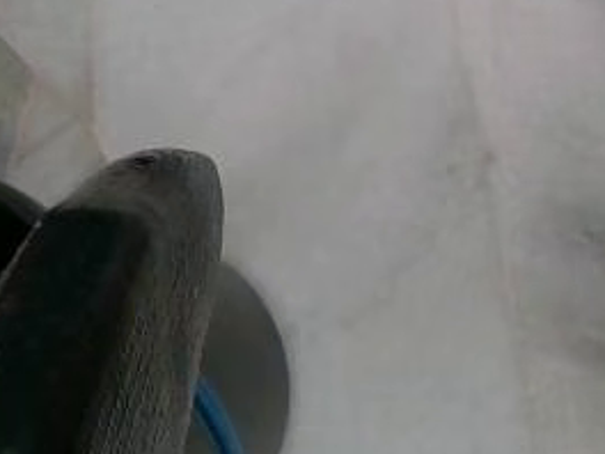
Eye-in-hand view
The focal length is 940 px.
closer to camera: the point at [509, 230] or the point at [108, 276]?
The point at [108, 276]

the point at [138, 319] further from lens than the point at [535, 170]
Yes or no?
No

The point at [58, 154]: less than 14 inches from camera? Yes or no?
No

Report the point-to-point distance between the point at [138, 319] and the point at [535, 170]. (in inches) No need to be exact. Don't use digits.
Twenty-four inches

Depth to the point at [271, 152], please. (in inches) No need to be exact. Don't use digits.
Twenty-nine inches

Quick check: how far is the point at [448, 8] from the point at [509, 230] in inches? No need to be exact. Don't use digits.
Seven inches

